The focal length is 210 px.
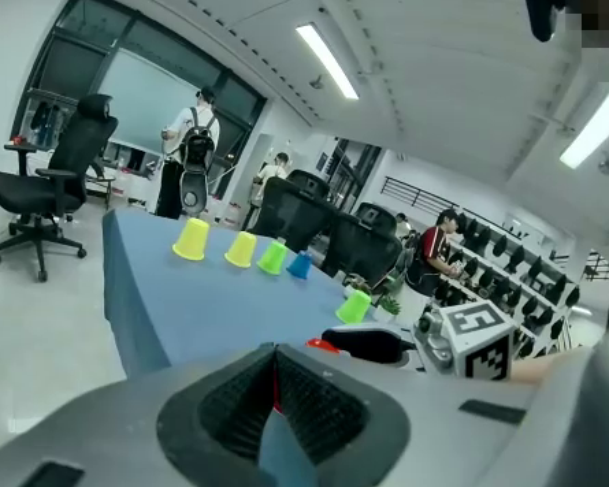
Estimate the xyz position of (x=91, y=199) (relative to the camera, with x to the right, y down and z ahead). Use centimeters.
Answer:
(-261.4, -56.3, 171.8)

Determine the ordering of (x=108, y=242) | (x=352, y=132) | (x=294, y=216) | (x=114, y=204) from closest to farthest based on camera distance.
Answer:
1. (x=108, y=242)
2. (x=294, y=216)
3. (x=114, y=204)
4. (x=352, y=132)

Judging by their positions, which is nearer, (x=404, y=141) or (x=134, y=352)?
(x=134, y=352)

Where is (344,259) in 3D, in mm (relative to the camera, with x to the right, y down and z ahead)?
(287, 113, 1494)

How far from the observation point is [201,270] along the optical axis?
400mm

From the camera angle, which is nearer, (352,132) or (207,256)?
(207,256)

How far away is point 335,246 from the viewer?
1524 mm

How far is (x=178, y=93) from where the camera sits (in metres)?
2.353

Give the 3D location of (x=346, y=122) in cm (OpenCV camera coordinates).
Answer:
(89.0, -236.8, 374.5)

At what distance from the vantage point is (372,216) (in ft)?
4.264

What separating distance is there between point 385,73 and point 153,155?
344.8 cm

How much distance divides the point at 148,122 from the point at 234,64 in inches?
64.88

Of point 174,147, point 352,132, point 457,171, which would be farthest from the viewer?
point 352,132

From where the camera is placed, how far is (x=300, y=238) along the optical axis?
1.492 meters

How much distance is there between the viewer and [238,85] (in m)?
2.991

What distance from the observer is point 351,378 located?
0.246ft

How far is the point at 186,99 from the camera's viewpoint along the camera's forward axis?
249.1cm

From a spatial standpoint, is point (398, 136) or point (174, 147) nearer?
point (174, 147)

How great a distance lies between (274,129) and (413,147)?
250.9 cm

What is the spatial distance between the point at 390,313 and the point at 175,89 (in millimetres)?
3743

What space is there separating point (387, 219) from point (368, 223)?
5.27 inches

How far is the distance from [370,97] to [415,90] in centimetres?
74.3

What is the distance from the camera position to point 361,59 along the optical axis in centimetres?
177.8
